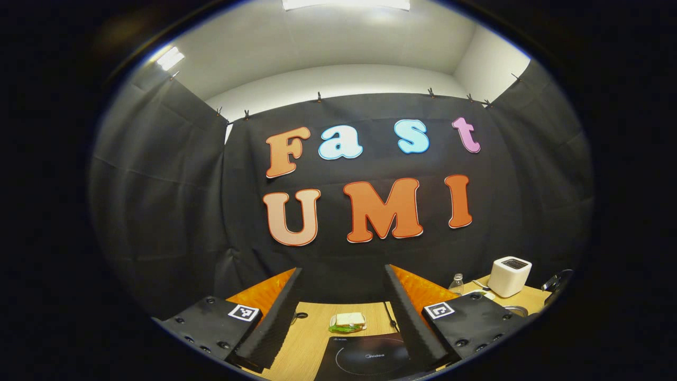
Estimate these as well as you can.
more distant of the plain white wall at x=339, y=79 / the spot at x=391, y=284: plain white wall at x=339, y=79
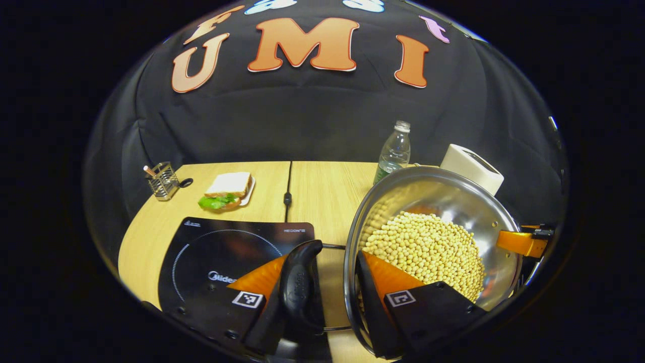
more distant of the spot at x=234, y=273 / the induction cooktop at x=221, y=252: induction cooktop at x=221, y=252
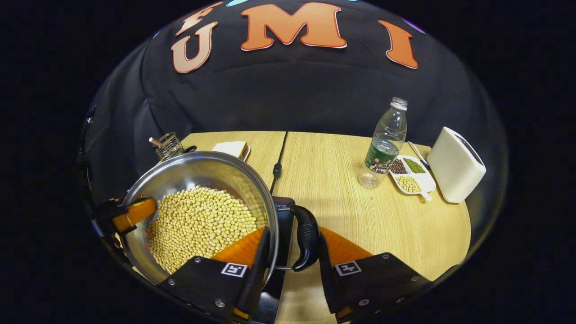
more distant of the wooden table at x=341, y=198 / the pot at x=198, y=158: wooden table
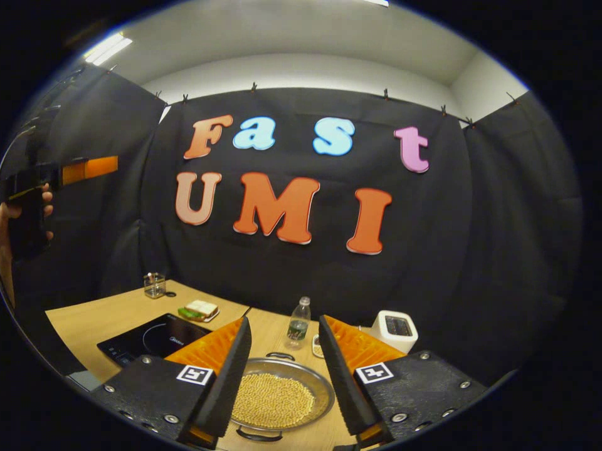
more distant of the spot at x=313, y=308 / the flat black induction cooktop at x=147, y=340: spot at x=313, y=308
